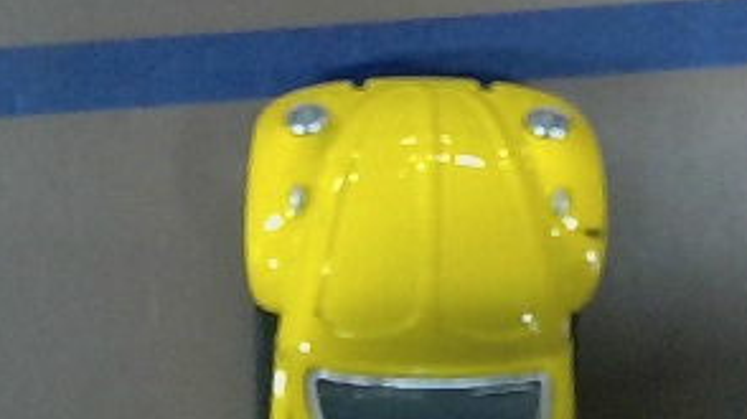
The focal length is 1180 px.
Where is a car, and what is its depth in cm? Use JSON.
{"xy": [425, 222], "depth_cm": 14.7}
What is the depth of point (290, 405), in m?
0.147
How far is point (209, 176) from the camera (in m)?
0.175
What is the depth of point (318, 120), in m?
0.154
